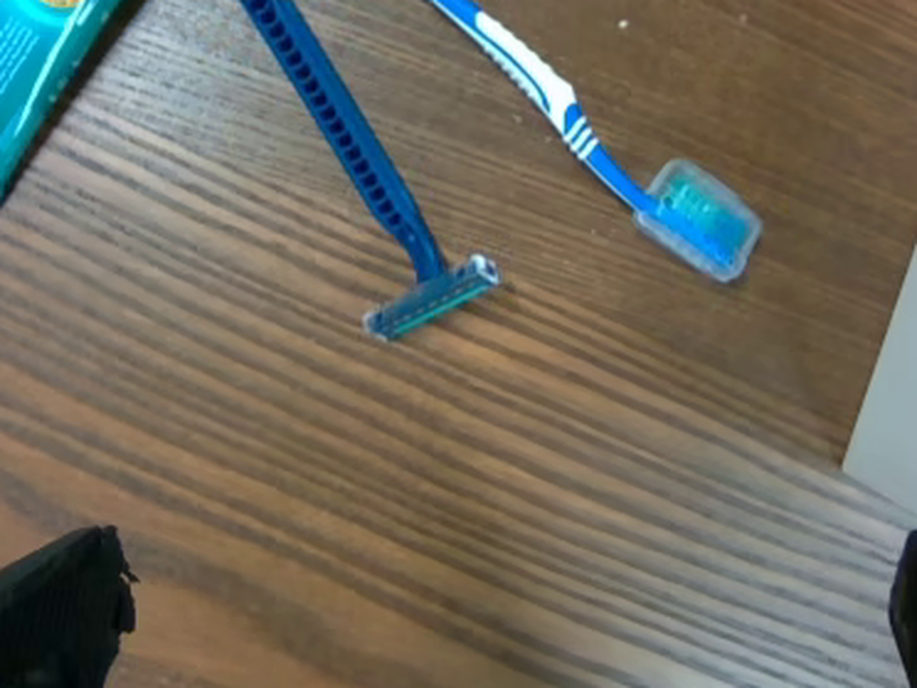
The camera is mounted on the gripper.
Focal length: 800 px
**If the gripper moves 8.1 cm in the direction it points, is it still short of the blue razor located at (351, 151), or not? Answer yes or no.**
Yes

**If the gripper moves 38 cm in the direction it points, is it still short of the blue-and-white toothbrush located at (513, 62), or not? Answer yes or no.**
No

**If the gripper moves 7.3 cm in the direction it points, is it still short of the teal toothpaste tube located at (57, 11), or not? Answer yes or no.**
Yes

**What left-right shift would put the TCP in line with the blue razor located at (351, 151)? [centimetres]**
4.7 cm to the left

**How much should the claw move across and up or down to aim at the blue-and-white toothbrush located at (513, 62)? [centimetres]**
0.0 cm to the right, 2.8 cm up

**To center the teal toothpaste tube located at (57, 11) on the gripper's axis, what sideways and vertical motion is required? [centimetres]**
12.0 cm to the left, 4.5 cm up

